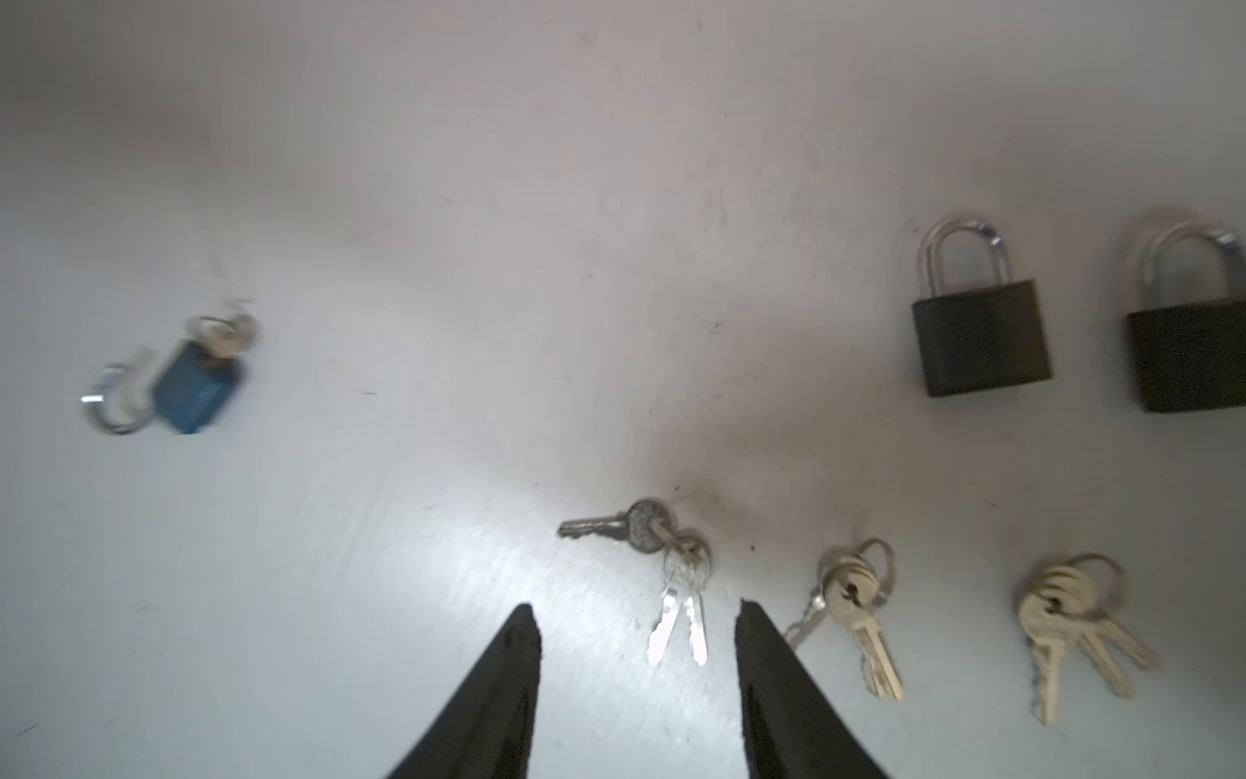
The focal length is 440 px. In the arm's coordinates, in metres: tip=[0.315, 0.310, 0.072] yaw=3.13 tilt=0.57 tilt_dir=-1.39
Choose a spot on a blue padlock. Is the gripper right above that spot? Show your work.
Blue padlock: at (201, 377)
Where the gripper would land: (653, 552)
Error right in the image ≈ -0.169 m
Error up in the image ≈ 0.057 m
Image right, in the arm's axes = (cos(yaw), sin(yaw)) = (cos(3.13), sin(3.13)) = (-1.000, 0.012)
Image up, in the arm's axes = (-sin(yaw), cos(yaw)) = (-0.012, -1.000)
Move = error right × image right + error up × image up = -0.169 × (-1.000, 0.012) + 0.057 × (-0.012, -1.000) = (0.168, -0.059) m
New position = tip + move = (0.315, 0.310) + (0.168, -0.059) = (0.483, 0.251) m
Distance to move = √(0.168² + (-0.059)²) = 0.178 m
Lined up (within 0.02 m)? 0.178 ≥ 0.02, so no
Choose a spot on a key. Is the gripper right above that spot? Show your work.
Key: at (629, 526)
Where the gripper would land: (653, 552)
Error right in the image ≈ -0.008 m
Error up in the image ≈ 0.008 m
Image right, in the arm's axes = (cos(yaw), sin(yaw)) = (cos(3.13), sin(3.13)) = (-1.000, 0.012)
Image up, in the arm's axes = (-sin(yaw), cos(yaw)) = (-0.012, -1.000)
Move = error right × image right + error up × image up = -0.008 × (-1.000, 0.012) + 0.008 × (-0.012, -1.000) = (0.008, -0.008) m
New position = tip + move = (0.315, 0.310) + (0.008, -0.008) = (0.323, 0.302) m
Distance to move = √(0.008² + (-0.008)²) = 0.011 m
Lined up (within 0.02 m)? 0.011 < 0.02, so yes
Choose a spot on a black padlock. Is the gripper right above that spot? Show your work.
Black padlock: at (980, 328)
Where the gripper would land: (653, 552)
Error right in the image ≈ 0.098 m
Error up in the image ≈ 0.067 m
Image right, in the arm's axes = (cos(yaw), sin(yaw)) = (cos(3.13), sin(3.13)) = (-1.000, 0.012)
Image up, in the arm's axes = (-sin(yaw), cos(yaw)) = (-0.012, -1.000)
Move = error right × image right + error up × image up = 0.098 × (-1.000, 0.012) + 0.067 × (-0.012, -1.000) = (-0.099, -0.066) m
New position = tip + move = (0.315, 0.310) + (-0.099, -0.066) = (0.216, 0.244) m
Distance to move = √((-0.099)² + (-0.066)²) = 0.119 m
Lined up (within 0.02 m)? 0.119 ≥ 0.02, so no
